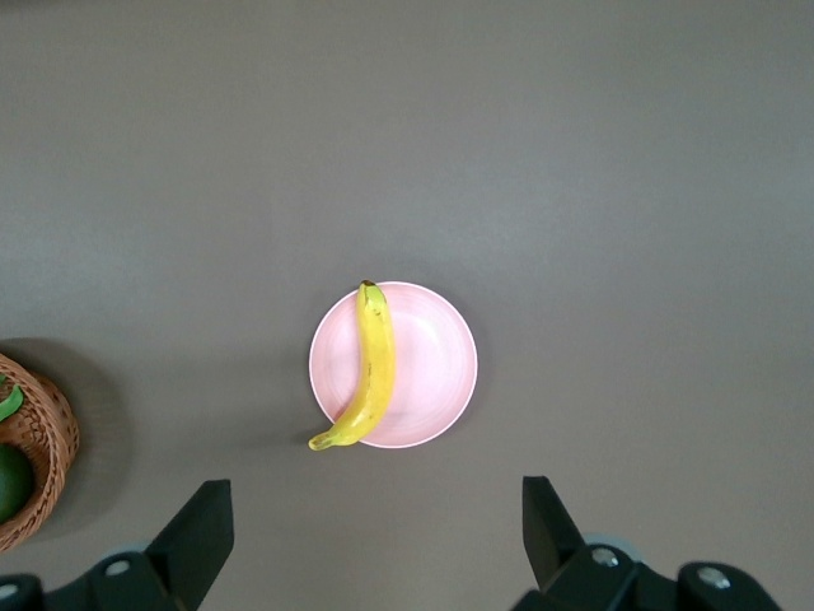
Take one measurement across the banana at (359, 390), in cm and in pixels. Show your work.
True size: about 16.6 cm
Edge pixels: (342, 444), (387, 304)
Size in pixels = sqrt((387 - 342)^2 + (444 - 304)^2) = 147 px
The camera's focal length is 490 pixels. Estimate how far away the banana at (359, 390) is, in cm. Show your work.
Distance from the camera = focal length * true size / size in pixels = 490 * 16.6 / 147 = 55.3 cm
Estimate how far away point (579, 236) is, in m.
0.591
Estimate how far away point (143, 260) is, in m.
0.587
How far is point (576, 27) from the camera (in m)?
0.575
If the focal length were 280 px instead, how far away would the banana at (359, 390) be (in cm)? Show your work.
Distance from the camera = focal length * true size / size in pixels = 280 * 16.6 / 147 = 31.6 cm
